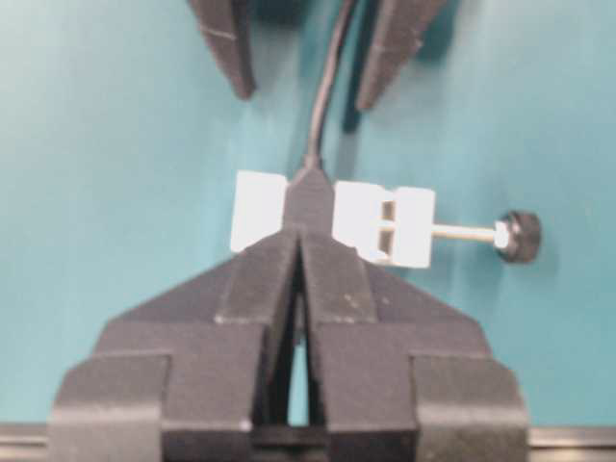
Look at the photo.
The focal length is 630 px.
Q: Which of the surface at x=217, y=308 and the surface at x=241, y=404 is the camera farther from?
A: The surface at x=217, y=308.
Q: What's the distance to the surface at x=565, y=444 from the camera position?
A: About 7.3 cm.
Q: Say the depth of the surface at x=588, y=393.
A: About 25.4 cm.
Q: Tell me how far into the scene the surface at x=406, y=339 sits, measured from the camera.
A: About 8.2 cm.
Q: Depth estimate for the surface at x=429, y=392, please.
A: About 7.1 cm.
Q: From this vantage point, how far off is the surface at x=405, y=368?
A: About 7.6 cm.
